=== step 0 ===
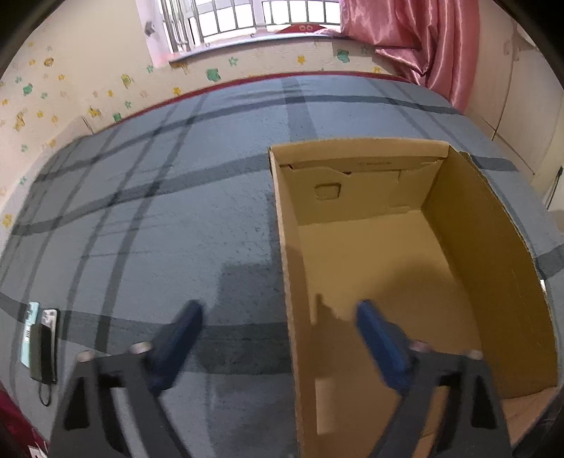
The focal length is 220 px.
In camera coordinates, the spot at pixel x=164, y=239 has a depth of 11.5 inches.
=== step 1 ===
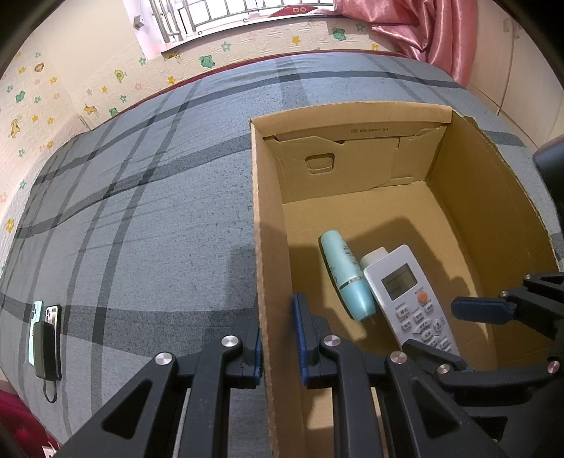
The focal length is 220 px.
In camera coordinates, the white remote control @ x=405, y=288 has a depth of 5.7 inches.
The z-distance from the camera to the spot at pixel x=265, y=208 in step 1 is 4.9 inches.
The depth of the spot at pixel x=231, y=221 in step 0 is 11.6 inches.
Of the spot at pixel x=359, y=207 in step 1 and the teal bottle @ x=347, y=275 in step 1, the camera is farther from the spot at pixel x=359, y=207 in step 1.
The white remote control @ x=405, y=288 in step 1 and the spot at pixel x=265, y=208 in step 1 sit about 4.7 inches from each other.
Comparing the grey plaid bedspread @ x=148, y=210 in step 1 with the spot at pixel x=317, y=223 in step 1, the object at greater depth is the grey plaid bedspread @ x=148, y=210 in step 1.
